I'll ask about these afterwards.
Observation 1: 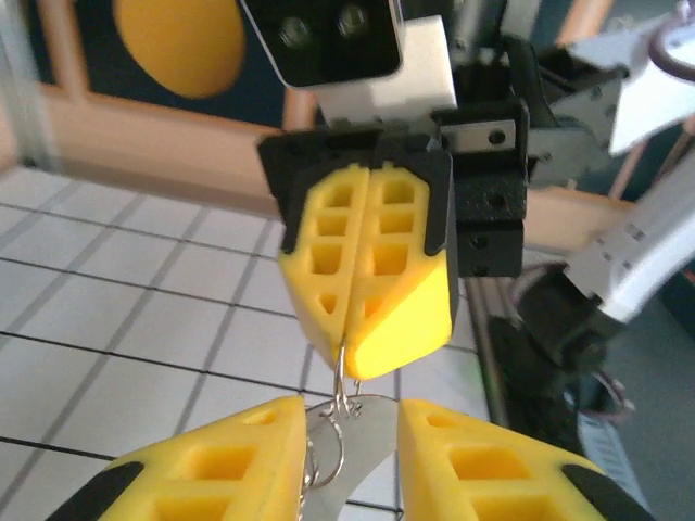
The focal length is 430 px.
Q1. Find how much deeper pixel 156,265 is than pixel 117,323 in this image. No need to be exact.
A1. About 8 cm further away.

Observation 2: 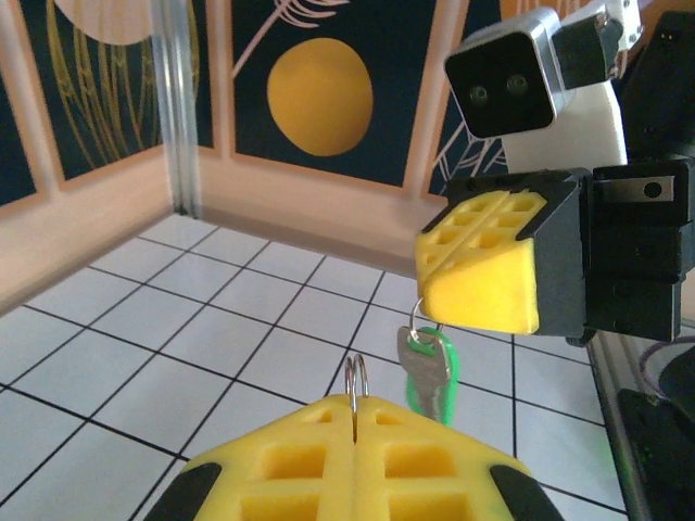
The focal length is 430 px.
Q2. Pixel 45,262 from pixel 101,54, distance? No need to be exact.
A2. ~30 cm

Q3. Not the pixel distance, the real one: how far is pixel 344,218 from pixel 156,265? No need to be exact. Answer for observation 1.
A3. It's about 48 cm.

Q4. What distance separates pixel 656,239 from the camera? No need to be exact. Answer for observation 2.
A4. It's about 16 cm away.

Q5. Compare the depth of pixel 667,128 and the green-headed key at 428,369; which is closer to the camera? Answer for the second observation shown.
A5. The green-headed key at 428,369 is in front.

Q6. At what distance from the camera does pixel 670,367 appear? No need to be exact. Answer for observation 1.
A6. It's about 56 cm away.

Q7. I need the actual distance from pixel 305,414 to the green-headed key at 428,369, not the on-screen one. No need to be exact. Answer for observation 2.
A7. About 8 cm apart.

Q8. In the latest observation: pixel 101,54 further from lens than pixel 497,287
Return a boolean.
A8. true

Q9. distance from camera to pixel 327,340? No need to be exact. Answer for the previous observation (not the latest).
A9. 11 cm.

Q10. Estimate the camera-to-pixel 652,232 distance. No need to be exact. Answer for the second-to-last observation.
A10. Pixel 652,232 sits about 36 cm away.

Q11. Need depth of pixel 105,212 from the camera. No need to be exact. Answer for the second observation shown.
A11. 67 cm from the camera.

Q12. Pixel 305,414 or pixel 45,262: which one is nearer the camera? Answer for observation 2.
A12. Pixel 305,414 is closer to the camera.

